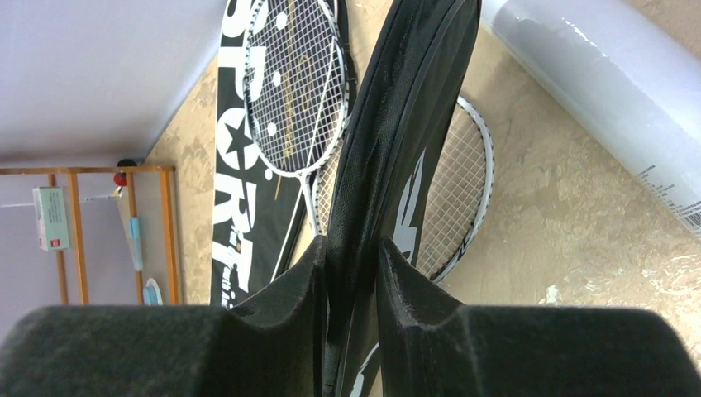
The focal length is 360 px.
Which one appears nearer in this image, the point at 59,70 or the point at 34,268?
the point at 59,70

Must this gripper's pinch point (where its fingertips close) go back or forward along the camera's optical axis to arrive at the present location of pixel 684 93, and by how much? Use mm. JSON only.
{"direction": "forward", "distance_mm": 48}

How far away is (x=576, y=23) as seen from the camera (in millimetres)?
224

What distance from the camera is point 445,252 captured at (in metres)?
0.356

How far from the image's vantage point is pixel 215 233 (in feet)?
1.958

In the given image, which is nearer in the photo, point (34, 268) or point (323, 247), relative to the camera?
point (323, 247)

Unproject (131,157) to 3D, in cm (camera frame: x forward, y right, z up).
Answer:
(78.5, -50.0, 10.4)

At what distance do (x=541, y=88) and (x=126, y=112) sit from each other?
66.8cm

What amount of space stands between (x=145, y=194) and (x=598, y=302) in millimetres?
785

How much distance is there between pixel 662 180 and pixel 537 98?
4.61 inches

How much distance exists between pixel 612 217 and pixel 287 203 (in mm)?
360

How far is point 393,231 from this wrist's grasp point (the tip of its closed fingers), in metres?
0.017

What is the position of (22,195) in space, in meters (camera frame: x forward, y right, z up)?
(0.766, -0.723, 0.020)

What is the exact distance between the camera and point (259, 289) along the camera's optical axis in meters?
0.540

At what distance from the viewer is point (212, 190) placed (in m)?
0.617

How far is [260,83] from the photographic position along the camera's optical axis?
49.3 cm

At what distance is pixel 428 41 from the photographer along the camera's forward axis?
116 mm

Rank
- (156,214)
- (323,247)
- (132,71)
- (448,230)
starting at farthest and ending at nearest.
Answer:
(156,214), (132,71), (448,230), (323,247)

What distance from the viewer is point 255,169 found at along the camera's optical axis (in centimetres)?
52.0

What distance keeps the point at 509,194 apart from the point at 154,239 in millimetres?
696

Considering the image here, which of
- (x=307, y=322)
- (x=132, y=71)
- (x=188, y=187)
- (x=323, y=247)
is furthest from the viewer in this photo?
(x=188, y=187)

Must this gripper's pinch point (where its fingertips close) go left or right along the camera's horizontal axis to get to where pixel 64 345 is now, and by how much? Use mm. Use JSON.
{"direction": "left", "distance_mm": 25}

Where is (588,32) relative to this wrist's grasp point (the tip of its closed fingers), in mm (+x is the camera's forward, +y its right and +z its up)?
(72, 146, 122)

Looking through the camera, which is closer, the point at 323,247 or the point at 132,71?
the point at 323,247

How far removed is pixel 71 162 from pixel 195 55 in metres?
0.373

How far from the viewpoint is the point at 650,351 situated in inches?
1.23

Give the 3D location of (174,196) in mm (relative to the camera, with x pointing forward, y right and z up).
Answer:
(697, -356, 16)
